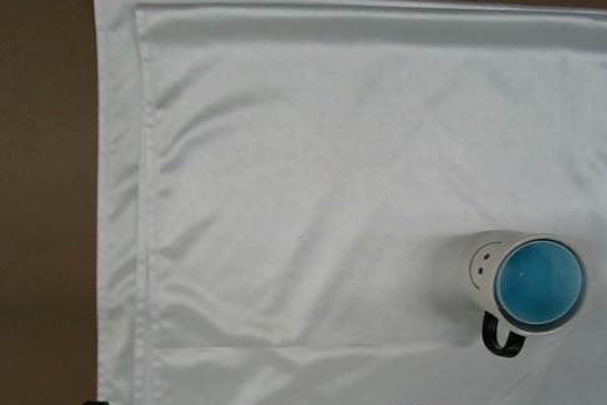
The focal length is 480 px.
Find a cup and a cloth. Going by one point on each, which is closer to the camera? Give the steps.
Cup: pixel (525, 278), depth ≈ 43.6 cm
Cloth: pixel (308, 153), depth ≈ 50.0 cm
Depths: 43.6 < 50.0
Closer to the camera: cup
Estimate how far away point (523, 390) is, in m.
0.533
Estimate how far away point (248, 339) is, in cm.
52.4
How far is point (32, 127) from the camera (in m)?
0.499
